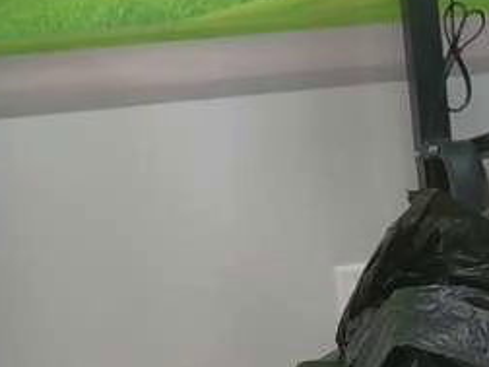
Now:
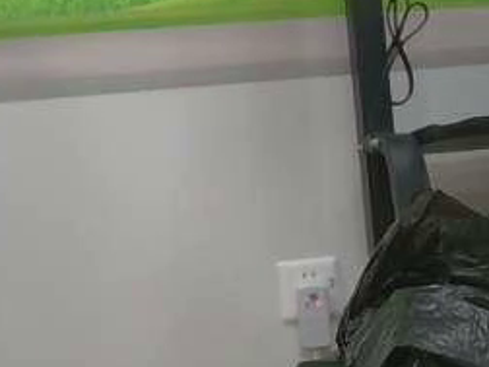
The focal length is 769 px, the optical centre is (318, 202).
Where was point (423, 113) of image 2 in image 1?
[482, 119]
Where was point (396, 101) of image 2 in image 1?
[454, 108]
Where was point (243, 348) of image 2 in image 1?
[301, 352]
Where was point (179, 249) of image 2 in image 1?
[238, 254]
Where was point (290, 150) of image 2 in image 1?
[346, 156]
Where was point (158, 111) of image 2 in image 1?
[216, 119]
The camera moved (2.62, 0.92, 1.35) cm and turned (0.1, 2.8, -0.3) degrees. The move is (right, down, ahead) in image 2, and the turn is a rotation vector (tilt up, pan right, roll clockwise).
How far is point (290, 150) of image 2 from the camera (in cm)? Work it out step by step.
Same point in image 1: (346, 156)
Lens distortion: small
With the camera's turn undone = (346, 156) rotated by (-0.1, -2.8, 0.3) degrees = (309, 157)
Disparity in x = 309 − 290 = 19 px
Pixels from centre = 309 − 318 = -9 px
Depth = (focal length × move right − pixels from centre × move ahead) ÷ disparity = (769 × 2.62 − (-9) × 1.35) ÷ 19 = (2014.78 − (-12.15)) ÷ 19 = 2026.93 ÷ 19 = 106.7 cm
